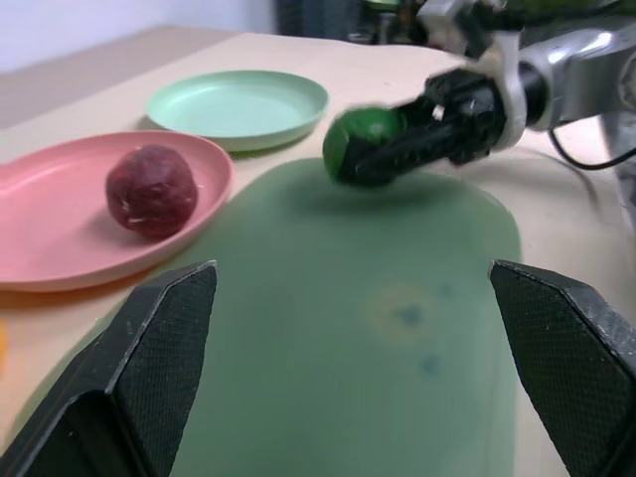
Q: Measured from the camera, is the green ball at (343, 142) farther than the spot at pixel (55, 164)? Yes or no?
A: no
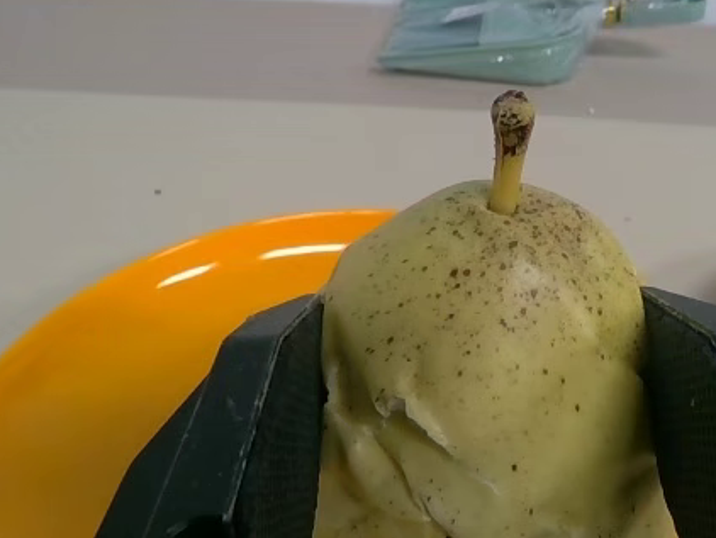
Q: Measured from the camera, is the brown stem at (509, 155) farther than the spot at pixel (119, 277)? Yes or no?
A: no
